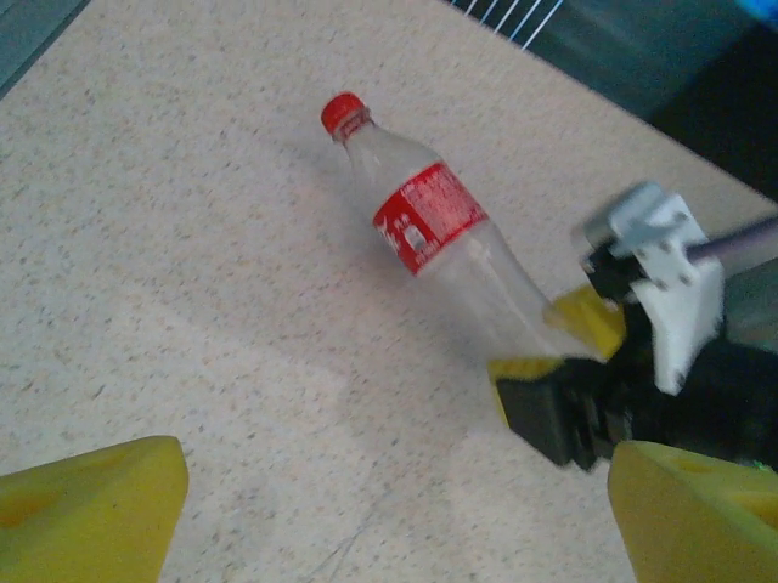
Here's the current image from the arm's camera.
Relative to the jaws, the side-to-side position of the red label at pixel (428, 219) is 0.7 inches to the right.
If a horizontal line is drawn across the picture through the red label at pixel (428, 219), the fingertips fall below it.
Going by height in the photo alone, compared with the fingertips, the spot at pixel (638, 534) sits lower.
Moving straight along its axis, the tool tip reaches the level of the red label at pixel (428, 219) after 7.6 inches.
